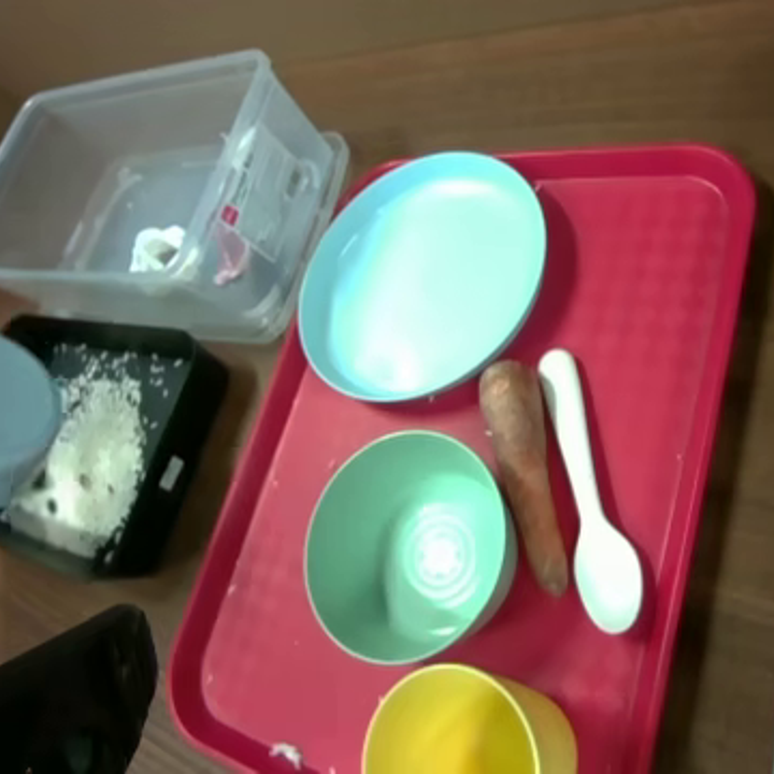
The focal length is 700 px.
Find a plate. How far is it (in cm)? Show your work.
Position in the image: (428, 261)
Edge pixels: (323, 379), (524, 178)
Size in pixels = sqrt((524 - 323)^2 + (379 - 178)^2) = 284 px
True size: about 18.5 cm
Distance from the camera = focal length * true size / size in pixels = 700 * 18.5 / 284 = 45.6 cm
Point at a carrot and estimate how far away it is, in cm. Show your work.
Position in the image: (508, 385)
Edge pixels: (504, 363), (542, 588)
Size in pixels = sqrt((542 - 504)^2 + (588 - 363)^2) = 228 px
True size: about 12.1 cm
Distance from the camera = focal length * true size / size in pixels = 700 * 12.1 / 228 = 37.1 cm
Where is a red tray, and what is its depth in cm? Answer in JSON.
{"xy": [648, 205], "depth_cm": 42.3}
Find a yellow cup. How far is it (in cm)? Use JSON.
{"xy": [461, 721], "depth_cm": 32.4}
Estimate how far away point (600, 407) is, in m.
0.388
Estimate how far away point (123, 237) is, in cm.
65.5
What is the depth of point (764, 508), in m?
0.334
